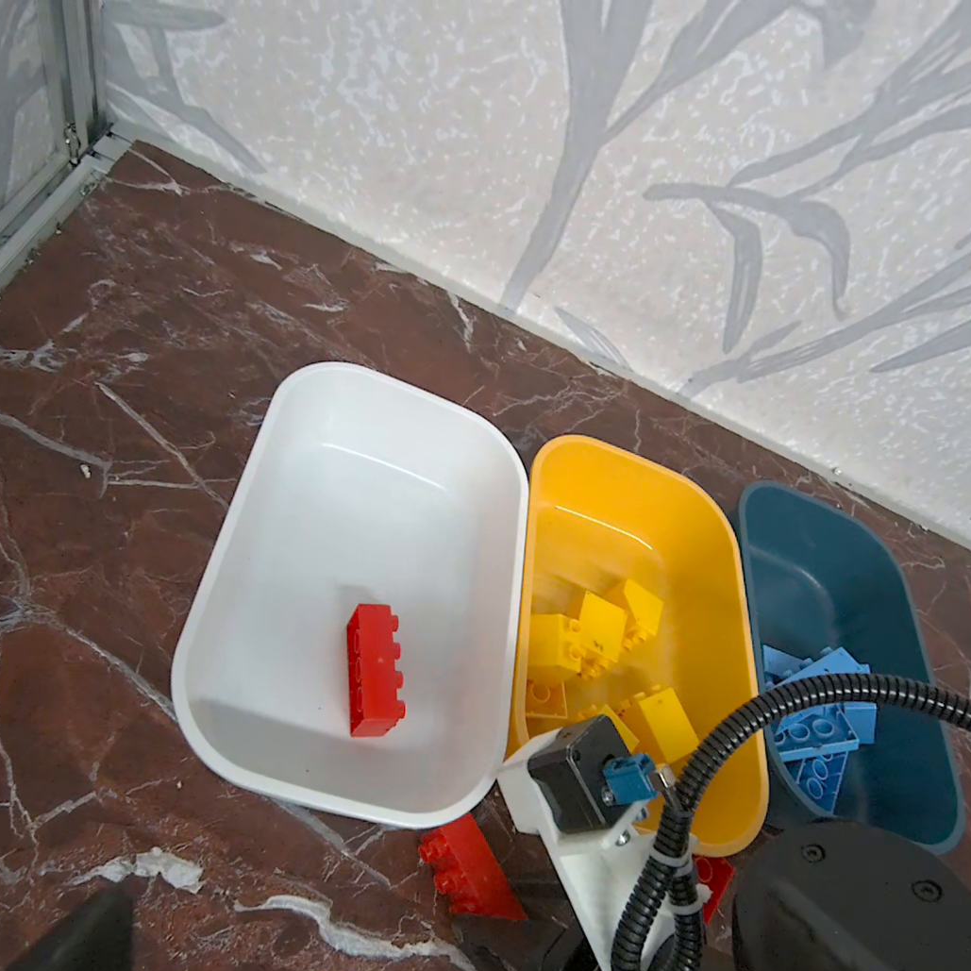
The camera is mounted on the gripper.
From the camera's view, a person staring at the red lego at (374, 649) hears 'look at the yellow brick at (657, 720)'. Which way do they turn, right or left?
Right.
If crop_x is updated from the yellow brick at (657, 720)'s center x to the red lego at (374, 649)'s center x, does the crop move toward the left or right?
Left.
